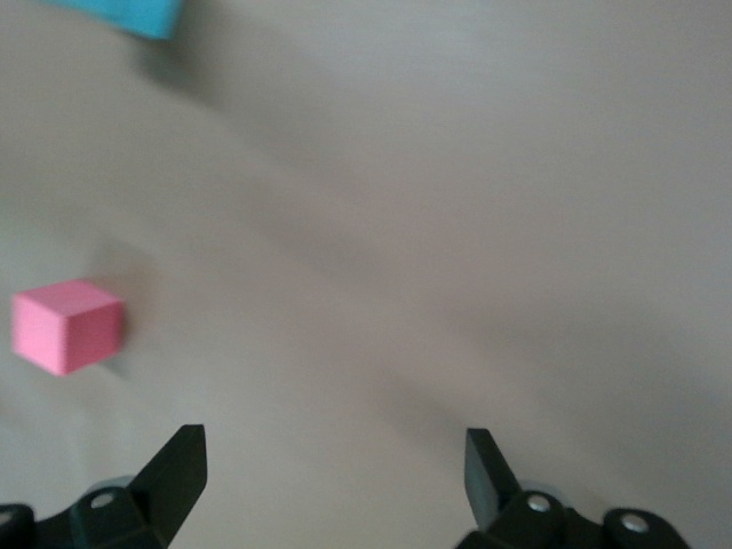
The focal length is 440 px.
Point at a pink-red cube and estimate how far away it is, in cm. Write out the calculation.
Position in the image: (68, 326)
Edge pixels: (69, 281), (69, 373)
Size in the image = 373 - 281 = 92 px
Real size ≈ 8.7 cm
Depth = focal length × real size / size in the image = 440 × 8.7 / 92 = 41.6 cm
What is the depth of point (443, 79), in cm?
27.8
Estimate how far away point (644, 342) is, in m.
0.270
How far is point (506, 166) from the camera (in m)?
0.276
